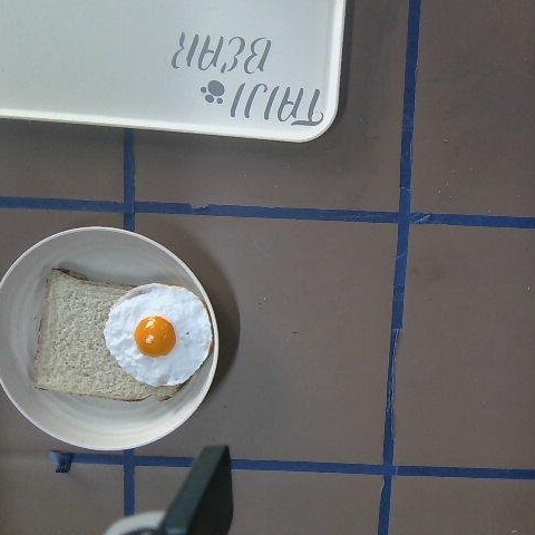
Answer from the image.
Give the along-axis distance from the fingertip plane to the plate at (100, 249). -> 29.8 centimeters
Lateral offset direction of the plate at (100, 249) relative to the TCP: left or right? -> left
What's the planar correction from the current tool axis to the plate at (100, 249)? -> left: 22.8 centimeters; up: 4.1 centimeters
